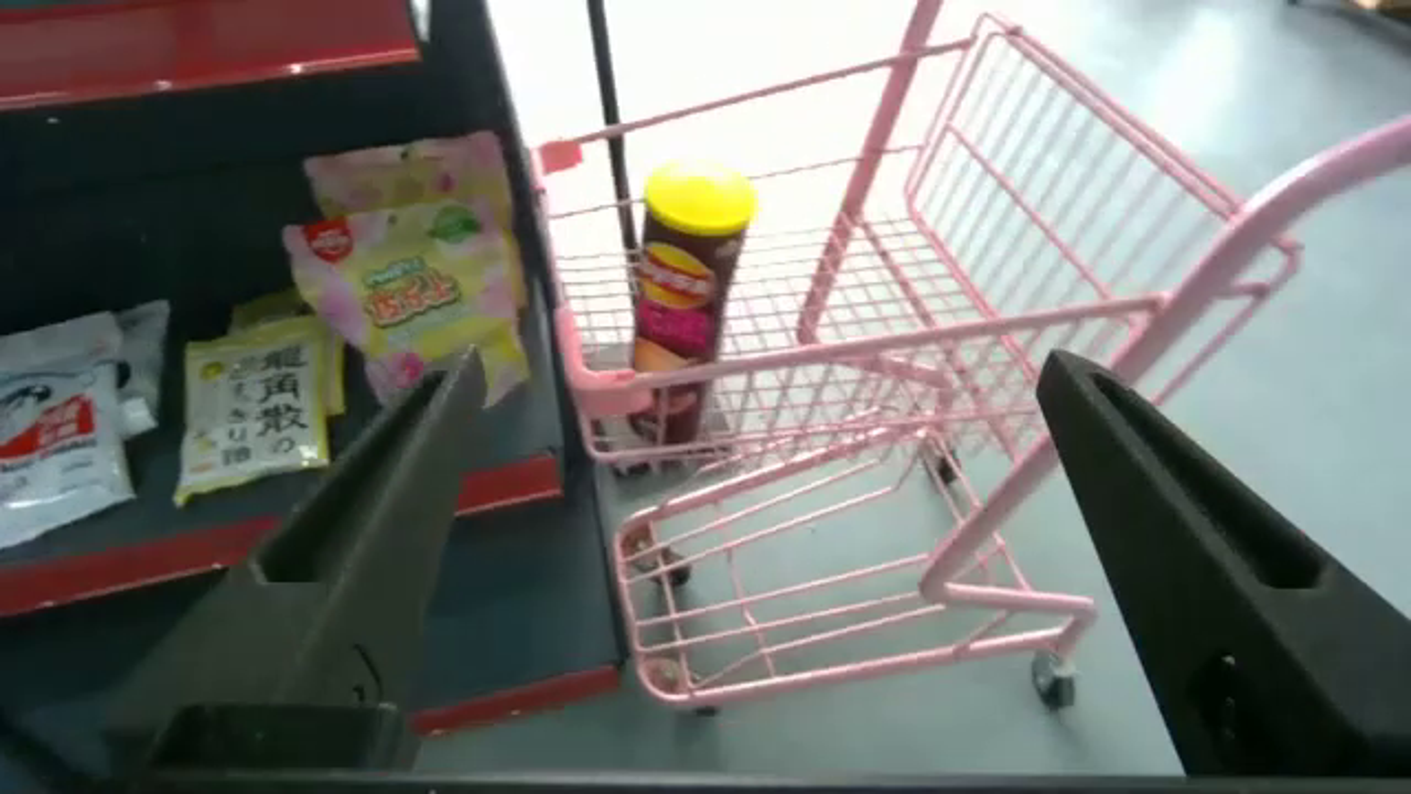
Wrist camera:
Please work out how wide the yellow lid is. -> 6.3 centimetres
Need depth of the yellow lid from the camera. -> 41.7 centimetres
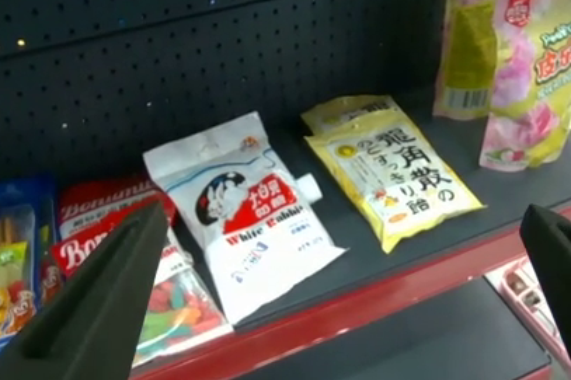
Please work out how wide the white candy bag at 226,181 is. -> 12.1 centimetres
Need depth of the white candy bag at 226,181 from the camera. -> 49.2 centimetres
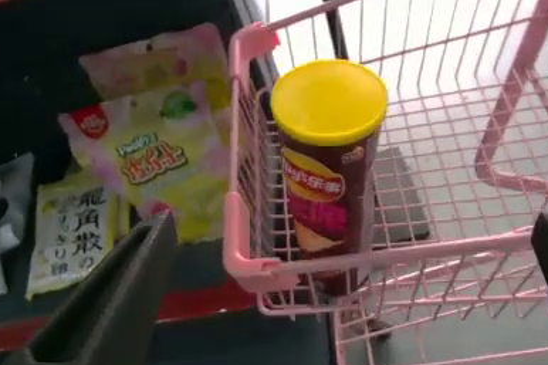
Need depth of the yellow lid from the camera. -> 27.1 centimetres
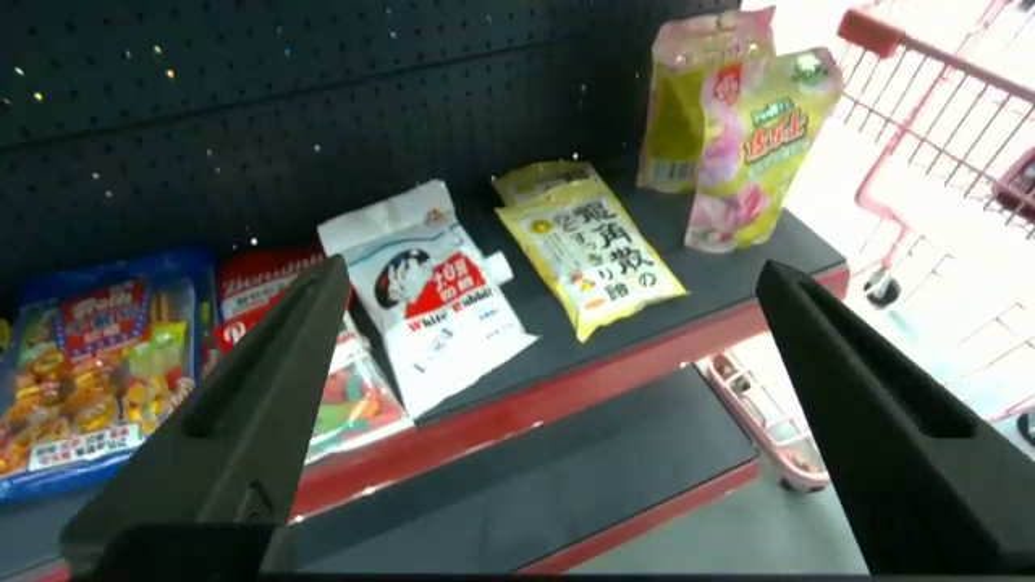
Need depth of the cart from the camera. -> 54.5 centimetres
